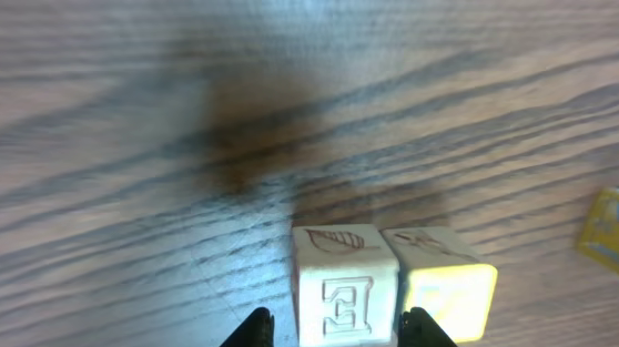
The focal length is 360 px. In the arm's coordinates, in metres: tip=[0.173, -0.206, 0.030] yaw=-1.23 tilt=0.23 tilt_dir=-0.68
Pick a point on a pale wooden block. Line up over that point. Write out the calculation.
Pale wooden block: pixel (346, 261)
Going straight down, the gripper lands at: (321, 298)
Gap right in the picture ≈ 0.008 m
Gap up in the picture ≈ 0.011 m
Picture right, in the arm's axes = (cos(yaw), sin(yaw)) = (cos(-1.23), sin(-1.23)) = (0.334, -0.942)
Picture up, in the arm's axes = (-sin(yaw), cos(yaw)) = (0.942, 0.334)
Move = gap right × picture right + gap up × picture up = 0.008 × (0.334, -0.942) + 0.011 × (0.942, 0.334) = (0.013, -0.004) m
New position = tip + move = (0.173, -0.206) + (0.013, -0.004) = (0.186, -0.210) m
Distance to move = √(0.013² + (-0.004)²) = 0.014 m
Lined up to begin with (within 0.02 m)? 0.014 < 0.02, so yes
